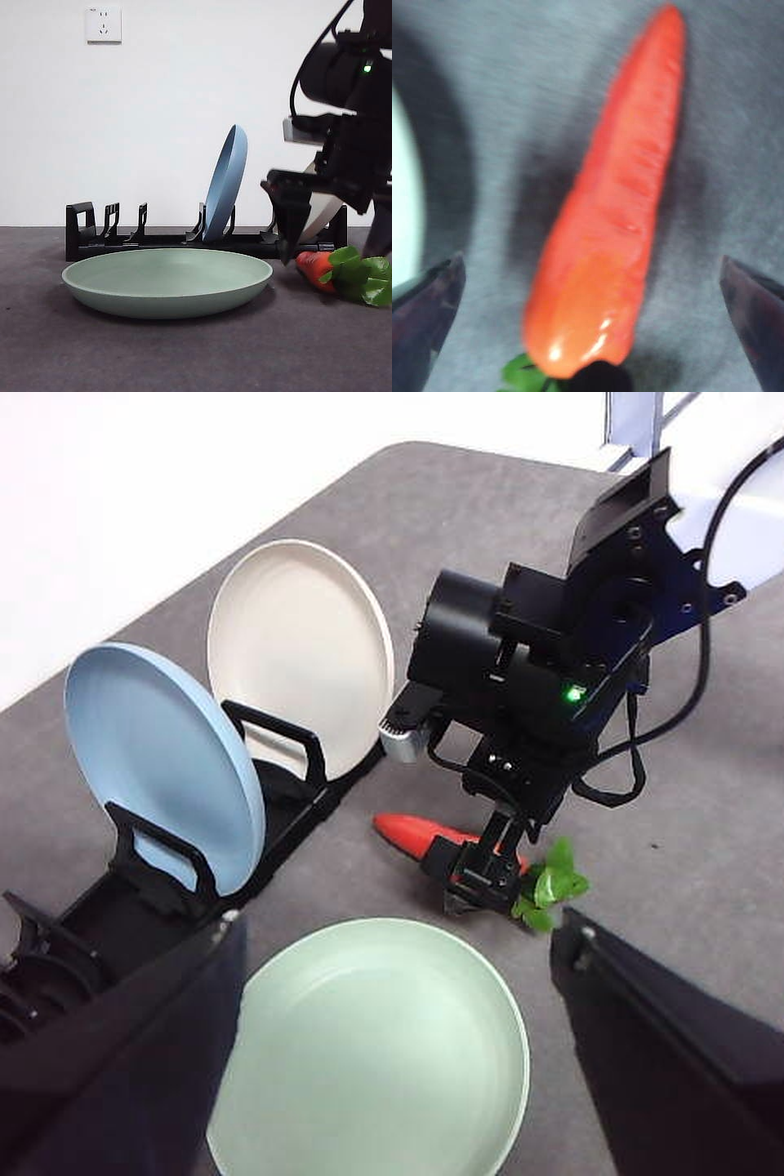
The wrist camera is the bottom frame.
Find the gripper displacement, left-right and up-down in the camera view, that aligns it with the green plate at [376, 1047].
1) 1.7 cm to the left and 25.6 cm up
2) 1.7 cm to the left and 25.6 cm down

2

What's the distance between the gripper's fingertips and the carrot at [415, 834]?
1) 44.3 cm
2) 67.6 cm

1

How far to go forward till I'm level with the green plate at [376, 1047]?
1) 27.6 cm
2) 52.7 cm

1

